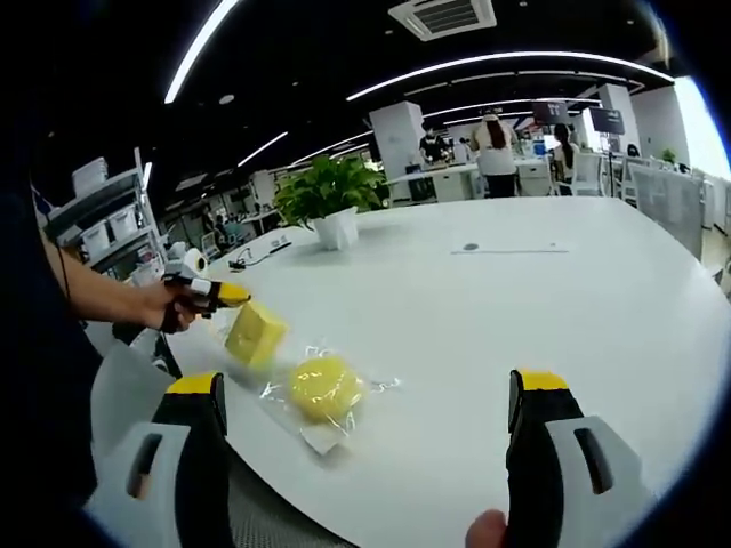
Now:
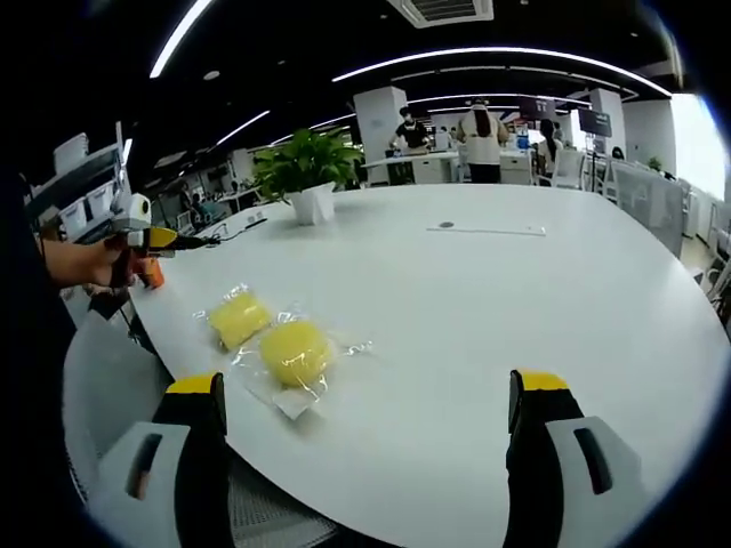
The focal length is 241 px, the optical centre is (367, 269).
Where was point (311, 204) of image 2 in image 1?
[334, 229]
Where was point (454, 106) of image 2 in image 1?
[469, 117]
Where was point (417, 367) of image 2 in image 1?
[444, 400]
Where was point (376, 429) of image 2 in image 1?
[402, 463]
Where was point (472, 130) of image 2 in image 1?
[486, 142]
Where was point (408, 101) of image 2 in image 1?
[423, 115]
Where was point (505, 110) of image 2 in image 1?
[519, 116]
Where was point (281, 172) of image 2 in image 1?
[303, 198]
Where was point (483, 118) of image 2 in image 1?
[496, 128]
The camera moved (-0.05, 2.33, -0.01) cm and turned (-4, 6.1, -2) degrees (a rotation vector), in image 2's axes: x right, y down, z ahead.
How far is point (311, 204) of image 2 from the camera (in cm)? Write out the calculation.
In image 1: (334, 229)
Lens distortion: small
Corrected for the turn = (334, 229) rotated by (4, -6.1, 2) degrees = (308, 209)
Parallax in y = 209 − 204 = 5 px, too small to triangulate
Depth ≈ 75.7 cm
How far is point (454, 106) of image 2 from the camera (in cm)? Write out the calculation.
In image 1: (469, 117)
Lens distortion: too large to triangulate
Depth ≈ 516.2 cm
